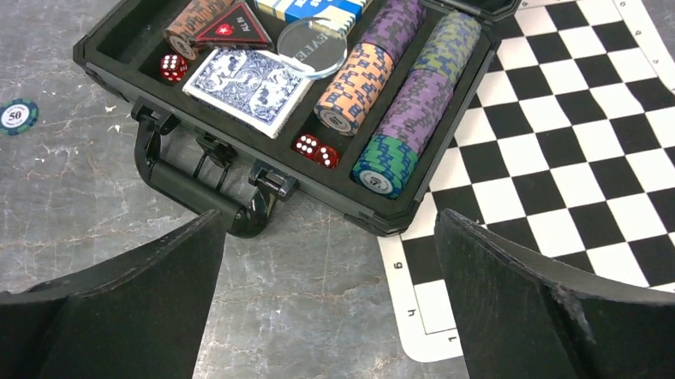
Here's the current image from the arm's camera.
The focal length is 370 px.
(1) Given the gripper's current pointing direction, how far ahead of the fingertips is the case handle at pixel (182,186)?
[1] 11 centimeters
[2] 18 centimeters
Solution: [1]
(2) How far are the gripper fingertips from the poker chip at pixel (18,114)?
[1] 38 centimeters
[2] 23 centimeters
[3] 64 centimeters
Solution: [1]
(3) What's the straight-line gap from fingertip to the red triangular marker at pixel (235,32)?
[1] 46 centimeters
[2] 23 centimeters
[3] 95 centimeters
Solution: [2]
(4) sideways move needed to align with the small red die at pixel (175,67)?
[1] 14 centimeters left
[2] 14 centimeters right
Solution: [1]
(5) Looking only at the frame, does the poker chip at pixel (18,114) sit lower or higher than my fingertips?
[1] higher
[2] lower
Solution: [1]
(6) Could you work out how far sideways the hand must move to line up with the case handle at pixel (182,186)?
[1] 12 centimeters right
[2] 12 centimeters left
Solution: [2]
